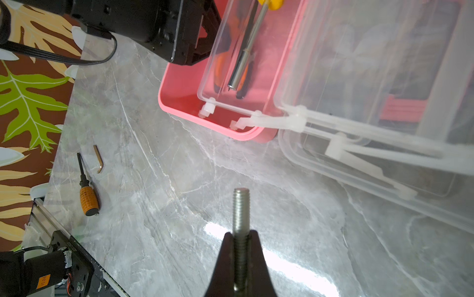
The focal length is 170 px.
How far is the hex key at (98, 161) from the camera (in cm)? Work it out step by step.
True size ≈ 6.5 cm
Edges: (97, 145), (100, 171)
Size in the image = √((100 - 97)² + (171 - 145)²) = 26 px
Depth = focal length × true size / size in the image = 170 × 6.5 / 26 = 42.5 cm
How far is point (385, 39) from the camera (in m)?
0.175
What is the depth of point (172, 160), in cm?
29.1
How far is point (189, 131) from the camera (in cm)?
28.2
